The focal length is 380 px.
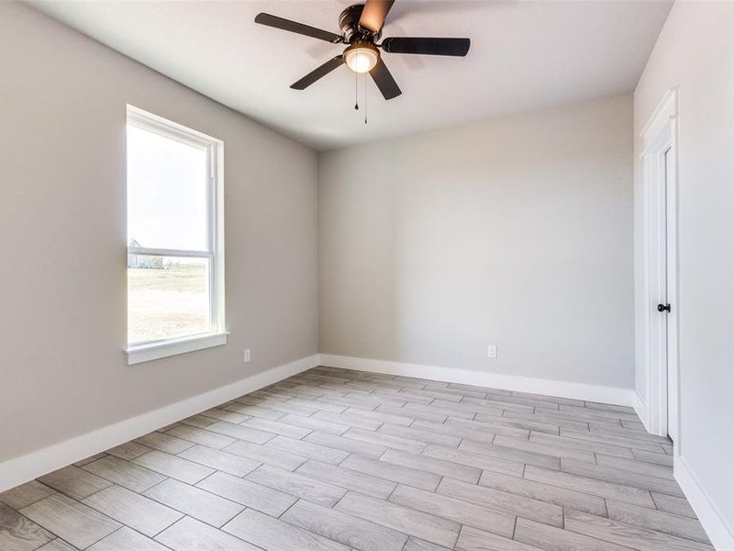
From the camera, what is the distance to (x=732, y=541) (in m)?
1.52

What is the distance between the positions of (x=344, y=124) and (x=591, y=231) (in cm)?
257

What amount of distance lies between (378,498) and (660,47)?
128 inches

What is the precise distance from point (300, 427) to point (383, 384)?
1.33m

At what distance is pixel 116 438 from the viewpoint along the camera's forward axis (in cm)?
252

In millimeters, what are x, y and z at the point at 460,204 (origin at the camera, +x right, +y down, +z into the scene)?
(976, -749, 4025)

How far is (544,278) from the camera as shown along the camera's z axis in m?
3.67

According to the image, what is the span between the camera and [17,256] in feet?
6.70

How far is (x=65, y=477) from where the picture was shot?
211 centimetres

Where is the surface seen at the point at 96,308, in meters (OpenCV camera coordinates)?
(-1.79, 0.22, 2.42)

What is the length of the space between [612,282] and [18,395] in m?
4.40

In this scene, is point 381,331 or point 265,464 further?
point 381,331

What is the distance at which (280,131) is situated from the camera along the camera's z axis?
408 cm

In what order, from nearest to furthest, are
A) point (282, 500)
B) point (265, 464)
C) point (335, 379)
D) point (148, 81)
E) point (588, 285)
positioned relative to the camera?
point (282, 500) → point (265, 464) → point (148, 81) → point (588, 285) → point (335, 379)

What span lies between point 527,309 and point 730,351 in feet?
7.13

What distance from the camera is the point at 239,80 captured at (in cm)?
294

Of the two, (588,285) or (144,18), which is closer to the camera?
(144,18)

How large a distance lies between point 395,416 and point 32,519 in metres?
2.29

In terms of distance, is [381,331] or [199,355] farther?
[381,331]

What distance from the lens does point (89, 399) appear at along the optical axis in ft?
7.79

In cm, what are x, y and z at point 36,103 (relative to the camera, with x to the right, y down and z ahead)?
(-194, -101, 213)

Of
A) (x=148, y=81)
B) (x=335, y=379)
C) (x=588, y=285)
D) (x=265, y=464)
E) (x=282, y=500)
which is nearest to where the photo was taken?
(x=282, y=500)

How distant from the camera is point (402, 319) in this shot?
4.34 metres
